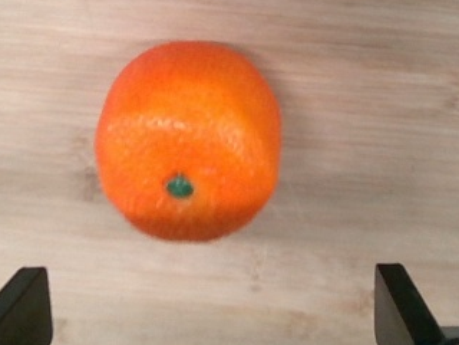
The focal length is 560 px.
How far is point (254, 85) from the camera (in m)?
0.198
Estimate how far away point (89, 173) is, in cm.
24.6
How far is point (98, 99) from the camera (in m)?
0.231
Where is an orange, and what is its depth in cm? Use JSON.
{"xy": [188, 141], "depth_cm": 17.7}
